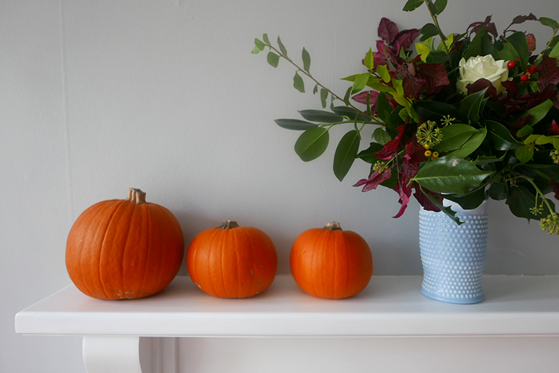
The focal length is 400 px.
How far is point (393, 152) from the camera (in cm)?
49.8
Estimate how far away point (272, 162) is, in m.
0.690
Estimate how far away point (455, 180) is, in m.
0.437
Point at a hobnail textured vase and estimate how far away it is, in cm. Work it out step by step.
Location: (453, 254)
Opposite edges: (451, 301), (455, 203)
Size in the image = sqrt((455 - 451)^2 + (301 - 203)^2) = 98 px
Real size ≈ 13.6 cm
Distance = focal length * real size / size in the image = 400 * 13.6 / 98 = 55.5 cm
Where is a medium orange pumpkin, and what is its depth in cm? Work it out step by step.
Location: (124, 248)
Opposite edges: (66, 264), (182, 233)
Size in the image = sqrt((182 - 66)^2 + (264 - 233)^2) = 120 px
Real size ≈ 16.9 cm
Distance = focal length * real size / size in the image = 400 * 16.9 / 120 = 56.3 cm
